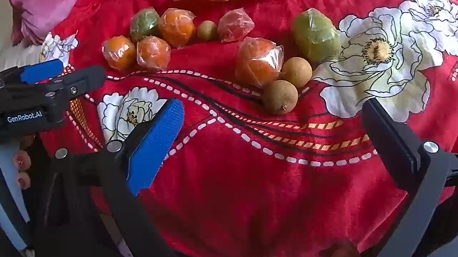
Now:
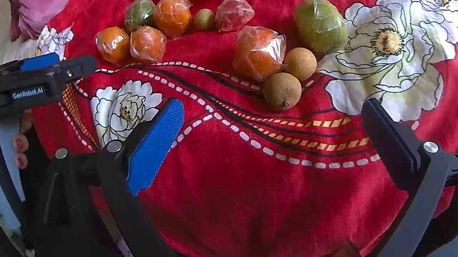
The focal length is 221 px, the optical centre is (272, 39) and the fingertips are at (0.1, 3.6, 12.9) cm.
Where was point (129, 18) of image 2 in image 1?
[135, 28]
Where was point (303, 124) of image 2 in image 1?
[300, 126]
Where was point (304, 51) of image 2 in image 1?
[300, 60]
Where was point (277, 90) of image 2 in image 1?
[276, 96]
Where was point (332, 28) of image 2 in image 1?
[326, 39]
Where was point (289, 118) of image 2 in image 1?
[287, 121]
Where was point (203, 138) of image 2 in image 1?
[207, 140]
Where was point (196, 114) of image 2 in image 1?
[200, 118]
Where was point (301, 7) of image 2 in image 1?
[297, 19]
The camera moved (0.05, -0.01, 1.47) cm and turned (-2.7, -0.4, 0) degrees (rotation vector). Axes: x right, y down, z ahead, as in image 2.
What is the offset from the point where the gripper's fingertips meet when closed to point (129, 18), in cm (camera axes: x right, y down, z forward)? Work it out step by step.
Match in image 1: (135, 28)
Lens distortion: too large to triangulate
Depth by eye ~ 21.2 cm
Right of the camera ~ -16.2 cm
Down from the camera ~ -2.3 cm
Offset = (right, down, depth) - fingertips = (-16.2, -2.3, 21.2) - (0.1, 3.6, 12.9) = (-16.3, -5.9, 8.3) cm
Would closing now pinch that exact spot? no
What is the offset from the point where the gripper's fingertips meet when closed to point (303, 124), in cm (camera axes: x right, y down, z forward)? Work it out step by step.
Match in image 1: (300, 126)
Lens distortion: too large to triangulate
Depth by eye ~ 13.4 cm
Right of the camera ~ 2.0 cm
Down from the camera ~ 5.5 cm
Offset = (right, down, depth) - fingertips = (2.0, 5.5, 13.4) - (0.1, 3.6, 12.9) = (1.9, 1.9, 0.5) cm
Would closing now pinch that exact spot? no
